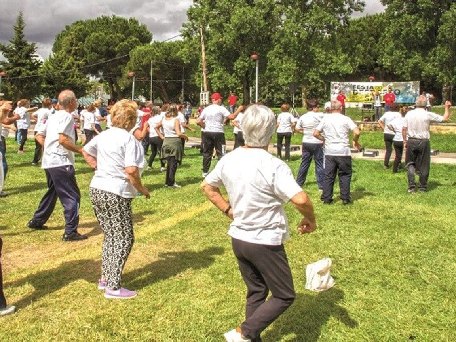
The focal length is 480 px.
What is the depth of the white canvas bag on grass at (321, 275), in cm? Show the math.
Edges: (320, 259), (319, 291)
Actual span ≈ 25.7 cm
Span in pixels = √((320 − 319)² + (291 − 259)²) = 32 px
Distance = focal length × actual span / span in pixels = 480 × 25.7 / 32 = 385.5 cm
